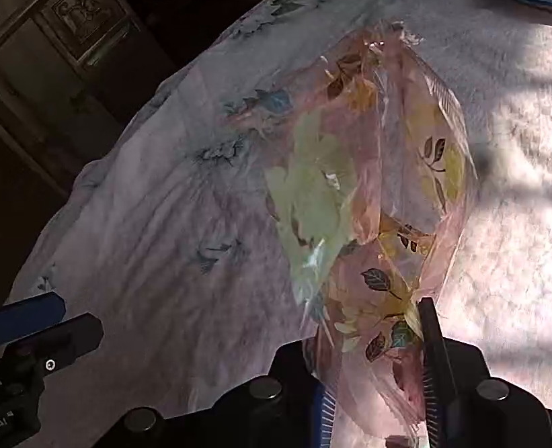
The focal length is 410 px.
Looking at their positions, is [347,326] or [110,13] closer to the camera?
[347,326]

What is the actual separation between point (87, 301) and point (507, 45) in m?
0.42

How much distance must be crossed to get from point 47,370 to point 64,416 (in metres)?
0.17

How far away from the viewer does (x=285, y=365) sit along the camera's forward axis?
0.09m

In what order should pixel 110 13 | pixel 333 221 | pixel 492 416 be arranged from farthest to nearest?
1. pixel 110 13
2. pixel 333 221
3. pixel 492 416

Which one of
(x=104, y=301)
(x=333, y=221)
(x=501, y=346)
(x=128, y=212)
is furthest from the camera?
(x=128, y=212)

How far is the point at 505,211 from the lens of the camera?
0.21m

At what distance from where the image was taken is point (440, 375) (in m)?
0.08

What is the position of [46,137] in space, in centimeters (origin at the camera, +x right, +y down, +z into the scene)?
(-95.7, -32.6, 147.9)

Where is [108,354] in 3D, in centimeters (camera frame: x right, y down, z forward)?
(-13.4, 9.9, 29.2)

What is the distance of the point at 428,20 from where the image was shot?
0.34m

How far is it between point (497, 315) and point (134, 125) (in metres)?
0.41

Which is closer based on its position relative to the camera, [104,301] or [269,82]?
[104,301]

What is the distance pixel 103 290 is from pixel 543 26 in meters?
0.45

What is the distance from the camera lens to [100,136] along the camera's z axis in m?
1.69

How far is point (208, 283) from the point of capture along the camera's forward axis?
0.28m

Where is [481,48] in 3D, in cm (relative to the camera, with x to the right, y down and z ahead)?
(16.7, -15.0, 29.4)

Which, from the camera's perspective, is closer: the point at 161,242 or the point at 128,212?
the point at 161,242

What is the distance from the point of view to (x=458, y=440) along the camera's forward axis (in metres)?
0.06

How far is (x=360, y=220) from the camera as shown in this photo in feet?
0.32

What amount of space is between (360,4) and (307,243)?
40.3cm

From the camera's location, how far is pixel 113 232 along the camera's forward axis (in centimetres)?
36.3

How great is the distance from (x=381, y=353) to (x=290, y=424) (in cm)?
3.5
